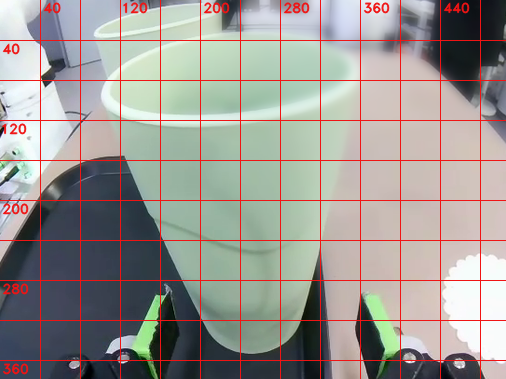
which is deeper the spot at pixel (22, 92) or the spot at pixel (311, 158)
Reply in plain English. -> Looking at the spot at pixel (22, 92) and the spot at pixel (311, 158), the one further back is the spot at pixel (22, 92).
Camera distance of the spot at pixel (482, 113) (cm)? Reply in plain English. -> From the viewpoint of this photo, the spot at pixel (482, 113) is 218.3 cm away.
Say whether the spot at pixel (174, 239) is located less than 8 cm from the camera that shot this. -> no
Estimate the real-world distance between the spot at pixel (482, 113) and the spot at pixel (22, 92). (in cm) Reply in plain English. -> In the real scene, the spot at pixel (482, 113) and the spot at pixel (22, 92) are separated by 280.8 cm, point to point.
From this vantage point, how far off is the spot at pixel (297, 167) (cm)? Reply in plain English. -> The range from the camera to the spot at pixel (297, 167) is 9.0 cm.
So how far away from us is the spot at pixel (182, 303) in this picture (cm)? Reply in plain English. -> The distance between the lens and the spot at pixel (182, 303) is 21.5 cm.
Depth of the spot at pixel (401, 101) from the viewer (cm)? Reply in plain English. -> The spot at pixel (401, 101) is at a depth of 44.2 cm.
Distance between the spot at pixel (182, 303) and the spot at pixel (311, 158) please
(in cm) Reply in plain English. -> The spot at pixel (182, 303) and the spot at pixel (311, 158) are 16.2 cm apart.
